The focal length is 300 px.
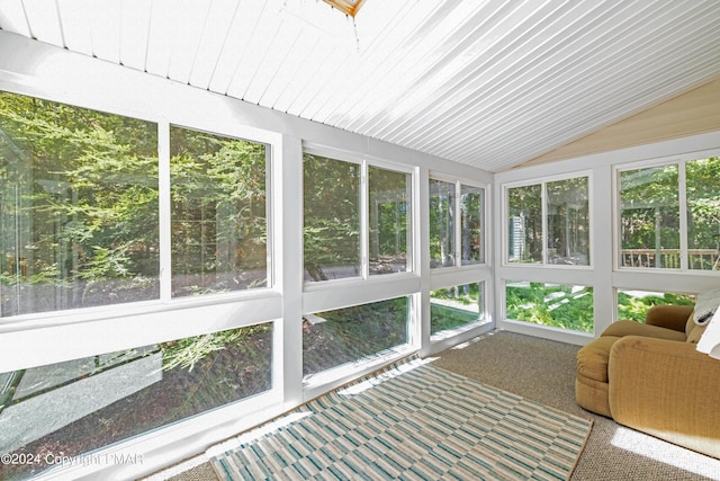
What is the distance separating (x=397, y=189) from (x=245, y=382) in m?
2.41

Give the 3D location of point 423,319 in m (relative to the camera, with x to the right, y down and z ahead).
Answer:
(0.75, 0.93, 3.52)

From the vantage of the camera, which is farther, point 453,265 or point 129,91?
point 453,265

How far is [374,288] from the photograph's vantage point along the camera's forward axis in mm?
3080

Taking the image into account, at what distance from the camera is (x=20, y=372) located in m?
1.56

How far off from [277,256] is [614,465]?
2614 millimetres

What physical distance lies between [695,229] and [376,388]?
3.66 m

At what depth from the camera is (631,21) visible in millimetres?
1948

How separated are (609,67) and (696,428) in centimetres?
262

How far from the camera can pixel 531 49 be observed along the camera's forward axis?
2.04 metres

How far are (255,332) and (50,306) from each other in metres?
1.20

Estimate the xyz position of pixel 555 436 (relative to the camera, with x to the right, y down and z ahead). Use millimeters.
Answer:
(1344, 1347, 2051)

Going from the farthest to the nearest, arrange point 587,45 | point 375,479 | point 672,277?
point 672,277 > point 587,45 > point 375,479

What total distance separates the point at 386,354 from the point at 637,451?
2.02 metres

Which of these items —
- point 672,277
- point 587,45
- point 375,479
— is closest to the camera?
point 375,479

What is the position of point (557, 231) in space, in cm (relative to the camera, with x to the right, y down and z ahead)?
(267, -12, 402)

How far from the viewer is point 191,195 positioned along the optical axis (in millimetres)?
2086

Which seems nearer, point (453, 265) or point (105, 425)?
point (105, 425)

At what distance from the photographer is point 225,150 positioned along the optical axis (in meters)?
2.25

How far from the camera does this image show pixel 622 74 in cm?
254

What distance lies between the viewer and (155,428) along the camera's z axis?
6.35 feet

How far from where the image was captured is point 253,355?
92.9 inches

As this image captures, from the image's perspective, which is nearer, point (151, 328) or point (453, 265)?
point (151, 328)
